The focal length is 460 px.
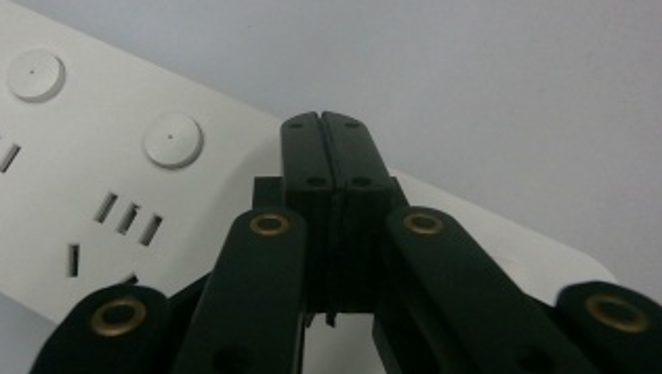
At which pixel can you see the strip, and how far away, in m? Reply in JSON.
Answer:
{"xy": [3, 167], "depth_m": 0.107}

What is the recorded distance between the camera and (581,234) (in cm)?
14.4

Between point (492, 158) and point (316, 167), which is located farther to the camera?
point (492, 158)

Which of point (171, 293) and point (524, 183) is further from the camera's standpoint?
point (524, 183)

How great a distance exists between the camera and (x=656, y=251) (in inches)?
5.69

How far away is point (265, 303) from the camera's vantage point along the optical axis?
0.196 feet

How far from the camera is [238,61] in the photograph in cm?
15.2

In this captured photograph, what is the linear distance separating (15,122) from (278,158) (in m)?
0.07

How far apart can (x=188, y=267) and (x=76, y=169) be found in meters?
0.04

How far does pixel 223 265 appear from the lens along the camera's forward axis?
66 mm

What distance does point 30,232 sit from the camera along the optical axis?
0.340 ft

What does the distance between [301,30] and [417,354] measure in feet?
0.39

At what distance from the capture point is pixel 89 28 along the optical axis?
0.15 meters

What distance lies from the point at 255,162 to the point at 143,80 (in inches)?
1.48

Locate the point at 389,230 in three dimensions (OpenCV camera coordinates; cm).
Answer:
(1.0, 0.7, 7.7)

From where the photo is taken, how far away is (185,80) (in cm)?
11.6

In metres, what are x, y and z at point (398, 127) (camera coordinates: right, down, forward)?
(0.021, -0.019, 0.149)

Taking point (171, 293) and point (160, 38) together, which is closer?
point (171, 293)
